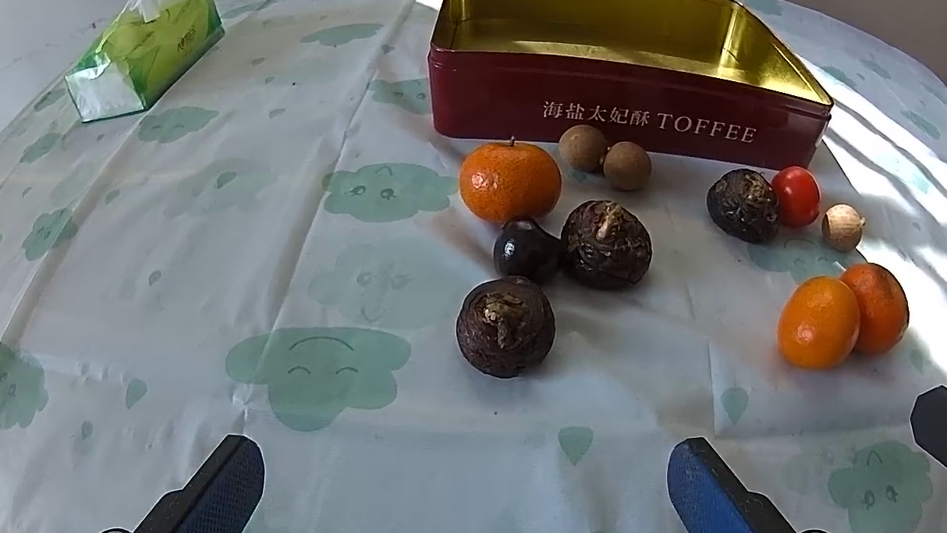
Can you estimate how wide the tangerine located at (508,180) actually is in millimeters? A rough figure will do. Write numbers in words.
Answer:
Forty-one millimetres
please estimate depth for the green tissue pack
Report lengths in millimeters. A rough figure will do. Write numbers in words.
Answer:
Two hundred ninety-four millimetres
What's the camera's distance to the tomato in millimeters? A rough figure will do. Write numbers in words.
Answer:
One hundred ninety-three millimetres
Please report the distance between the lens and the tangerine located at (508,180). Report lengths in millimeters. A rough figure will do. Write numbers in words.
Answer:
One hundred eighty-two millimetres
